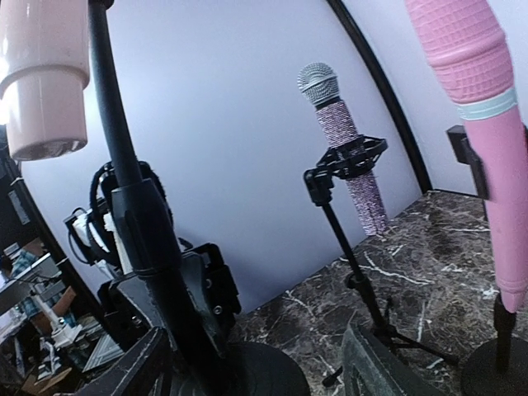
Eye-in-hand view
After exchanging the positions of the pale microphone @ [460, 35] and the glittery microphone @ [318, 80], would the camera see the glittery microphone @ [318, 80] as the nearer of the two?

yes

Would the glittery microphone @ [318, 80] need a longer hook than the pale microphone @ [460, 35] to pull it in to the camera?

yes

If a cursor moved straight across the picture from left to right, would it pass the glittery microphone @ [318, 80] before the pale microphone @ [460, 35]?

yes

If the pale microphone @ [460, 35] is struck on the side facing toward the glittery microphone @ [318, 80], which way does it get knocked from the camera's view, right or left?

right

